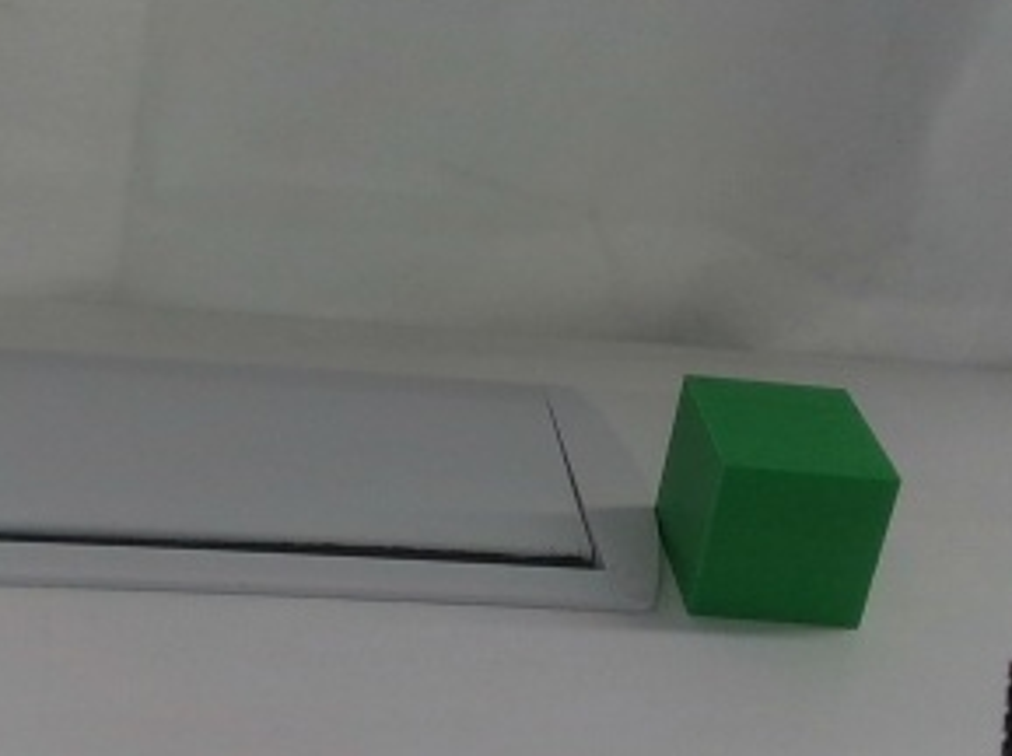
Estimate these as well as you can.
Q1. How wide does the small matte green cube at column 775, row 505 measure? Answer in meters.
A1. 0.065 meters.

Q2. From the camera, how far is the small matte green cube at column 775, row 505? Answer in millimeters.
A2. 426 millimeters.

